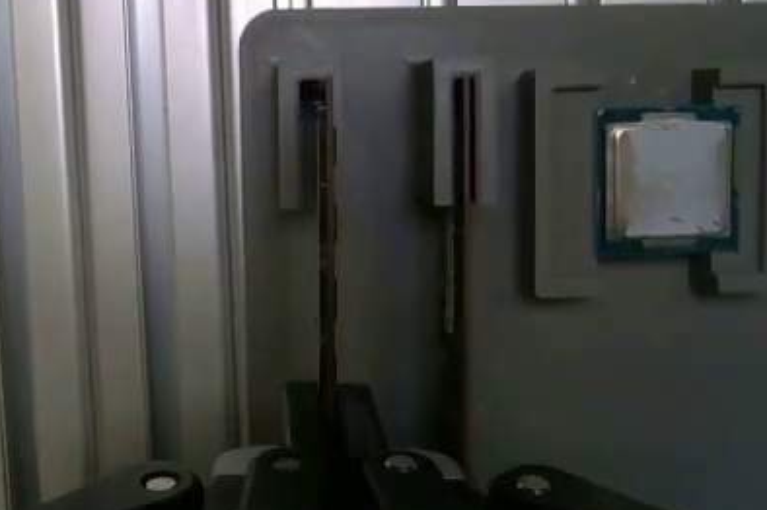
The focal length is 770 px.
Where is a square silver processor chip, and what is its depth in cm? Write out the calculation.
Position in the image: (670, 160)
Edge pixels: (669, 113), (669, 244)
Apparent span = 244 - 113 = 131 px
True span ~ 3.3 cm
Distance = focal length * true span / apparent span = 770 * 3.3 / 131 = 19.4 cm
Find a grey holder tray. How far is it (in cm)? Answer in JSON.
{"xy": [674, 380], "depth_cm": 20.8}
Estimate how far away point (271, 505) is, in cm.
10.4
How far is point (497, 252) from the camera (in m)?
0.203
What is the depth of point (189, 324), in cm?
21.2
